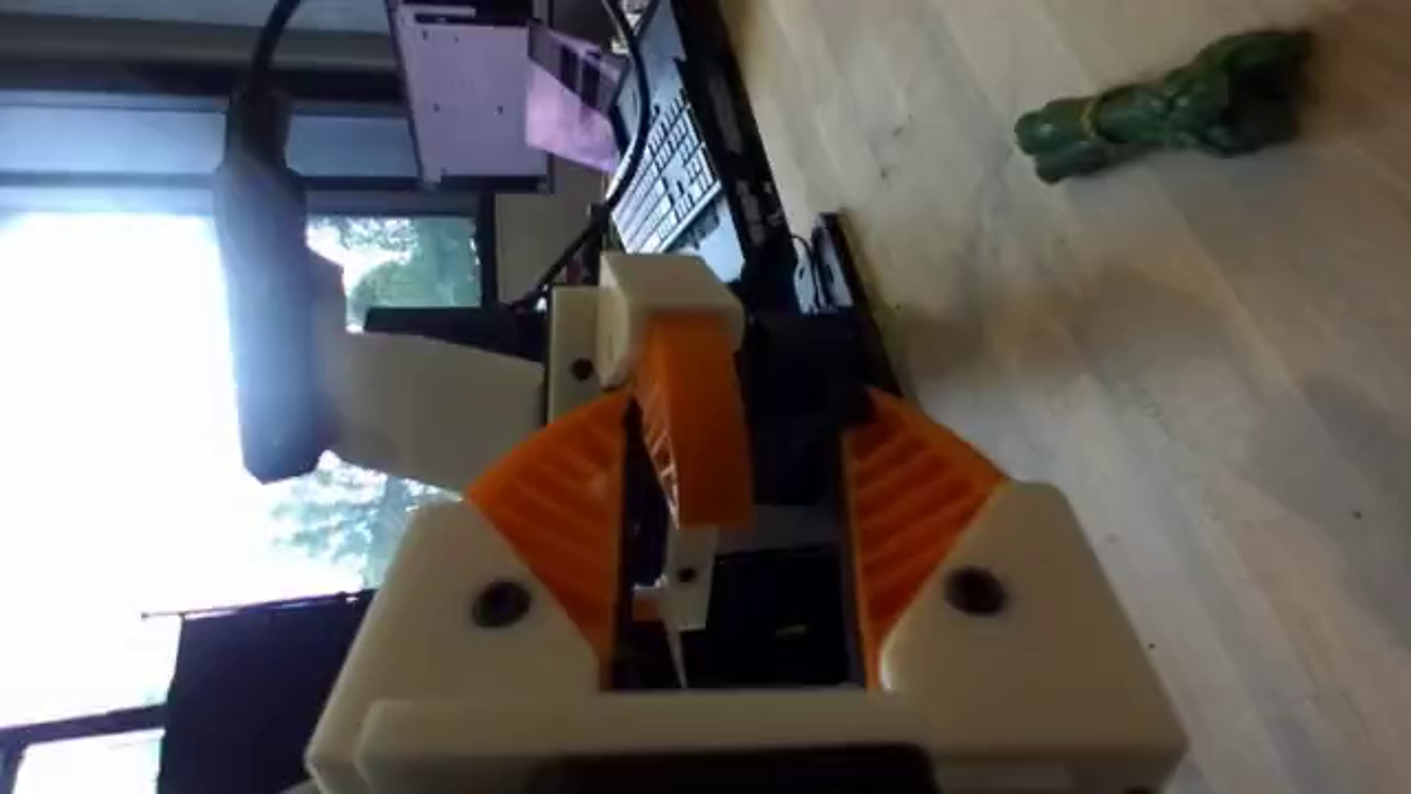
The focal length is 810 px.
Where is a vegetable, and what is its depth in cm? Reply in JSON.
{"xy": [1158, 111], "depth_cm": 23.8}
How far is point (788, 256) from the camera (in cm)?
62.8
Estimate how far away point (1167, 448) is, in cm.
27.4
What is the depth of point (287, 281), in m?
0.297
